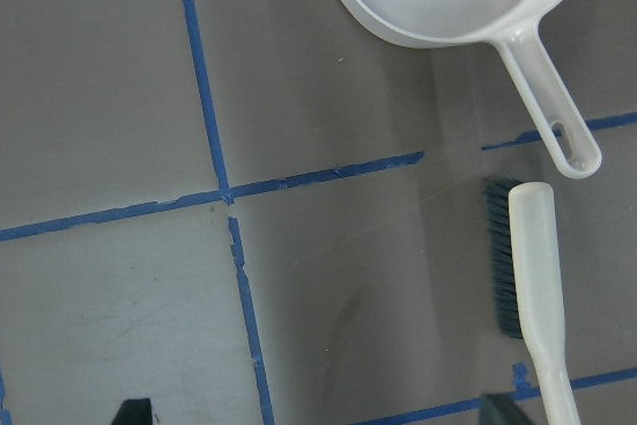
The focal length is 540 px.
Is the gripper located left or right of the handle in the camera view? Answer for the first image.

Left.

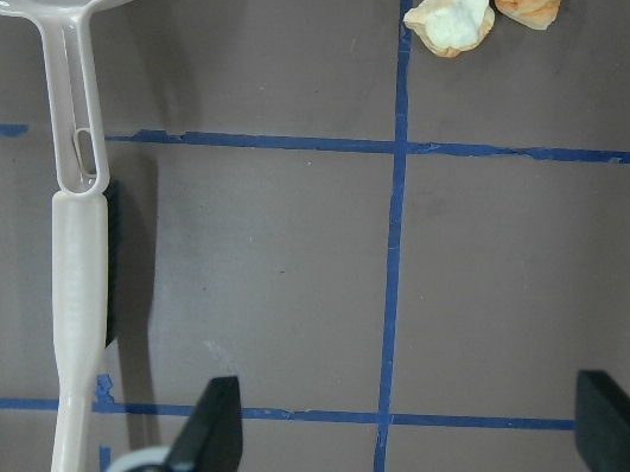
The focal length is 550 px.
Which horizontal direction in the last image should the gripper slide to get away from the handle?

Right.

